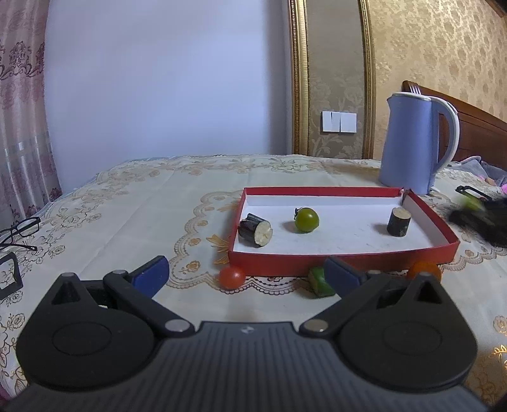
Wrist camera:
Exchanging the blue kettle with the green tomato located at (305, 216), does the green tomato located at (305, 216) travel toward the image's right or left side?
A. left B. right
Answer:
B
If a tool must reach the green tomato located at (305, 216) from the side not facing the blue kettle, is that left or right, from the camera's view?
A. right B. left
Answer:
B
